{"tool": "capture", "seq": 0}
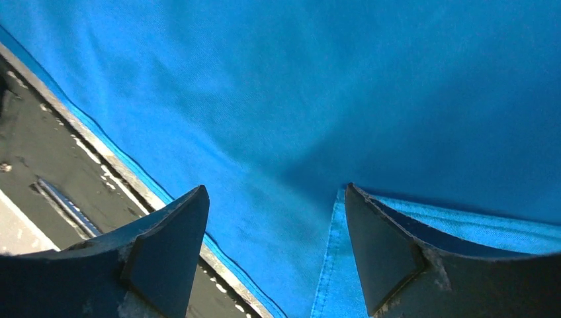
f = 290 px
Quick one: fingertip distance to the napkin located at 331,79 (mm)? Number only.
65
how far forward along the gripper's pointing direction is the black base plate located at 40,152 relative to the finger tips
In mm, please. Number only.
71
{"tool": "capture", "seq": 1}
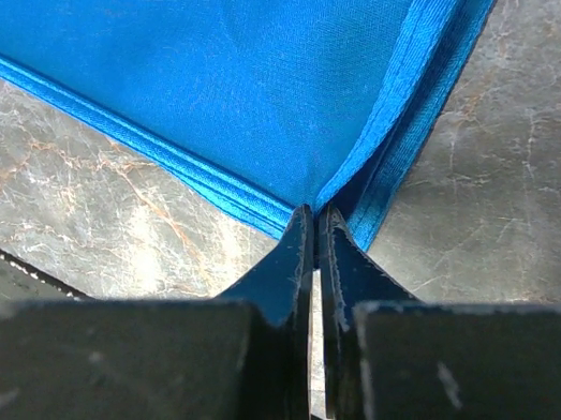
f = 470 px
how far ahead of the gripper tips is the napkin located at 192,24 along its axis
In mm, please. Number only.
55
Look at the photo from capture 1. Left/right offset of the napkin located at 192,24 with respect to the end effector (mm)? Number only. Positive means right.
-43
